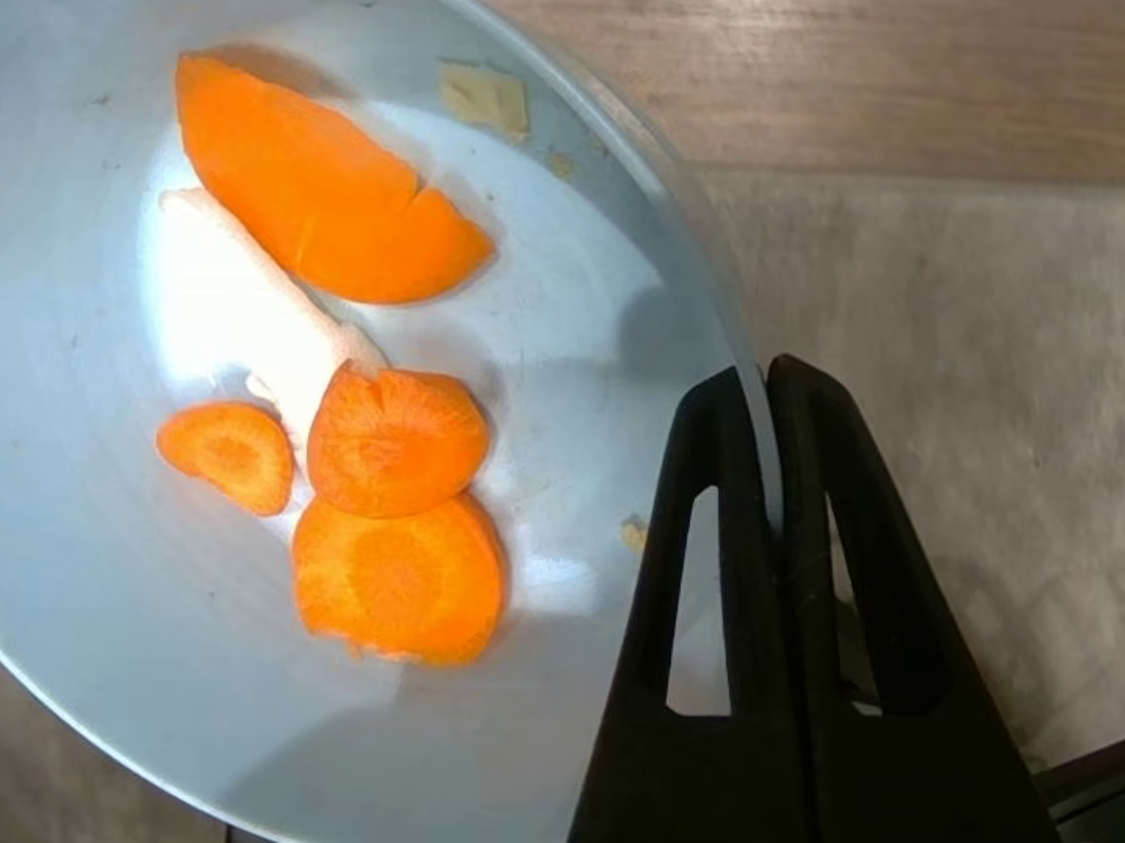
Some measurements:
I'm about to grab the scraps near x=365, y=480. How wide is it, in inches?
1.0 inches
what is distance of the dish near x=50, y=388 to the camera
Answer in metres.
About 0.143 metres.
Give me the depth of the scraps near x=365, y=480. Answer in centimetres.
Approximately 14.3 centimetres.
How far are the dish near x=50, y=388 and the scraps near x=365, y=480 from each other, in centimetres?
About 4.7 centimetres, straight-line.
